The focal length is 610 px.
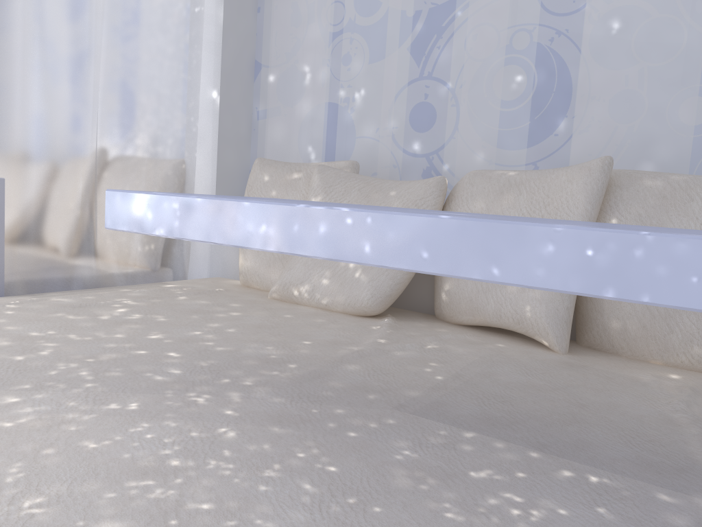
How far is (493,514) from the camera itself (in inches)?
28.5

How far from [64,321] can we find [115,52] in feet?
3.64

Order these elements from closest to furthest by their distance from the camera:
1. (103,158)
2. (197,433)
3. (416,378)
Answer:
(197,433), (416,378), (103,158)

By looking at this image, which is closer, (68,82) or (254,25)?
(68,82)

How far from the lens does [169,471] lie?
2.43 ft

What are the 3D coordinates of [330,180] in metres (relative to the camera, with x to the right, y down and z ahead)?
(-0.07, -0.28, 2.08)

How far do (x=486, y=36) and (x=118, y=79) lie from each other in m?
1.32

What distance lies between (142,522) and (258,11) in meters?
2.45

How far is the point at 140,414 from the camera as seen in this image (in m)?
0.93

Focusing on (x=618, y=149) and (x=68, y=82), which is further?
(x=68, y=82)

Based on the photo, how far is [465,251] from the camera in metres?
0.65

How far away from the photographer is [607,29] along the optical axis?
1.87 metres

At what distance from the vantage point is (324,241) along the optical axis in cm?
75

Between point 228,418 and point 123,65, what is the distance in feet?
5.65

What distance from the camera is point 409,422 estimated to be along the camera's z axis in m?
1.00

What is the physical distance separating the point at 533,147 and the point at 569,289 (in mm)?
1534

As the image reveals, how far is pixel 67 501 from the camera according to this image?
662 millimetres

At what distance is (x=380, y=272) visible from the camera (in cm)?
183

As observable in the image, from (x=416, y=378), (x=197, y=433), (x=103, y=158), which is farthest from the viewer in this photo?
(x=103, y=158)

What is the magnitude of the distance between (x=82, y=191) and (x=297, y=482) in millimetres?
1738

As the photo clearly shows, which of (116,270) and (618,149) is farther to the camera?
(116,270)

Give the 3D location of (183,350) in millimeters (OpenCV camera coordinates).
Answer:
(-368, 192, 1333)

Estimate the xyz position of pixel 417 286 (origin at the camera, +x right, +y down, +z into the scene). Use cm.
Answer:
(23, 8, 206)
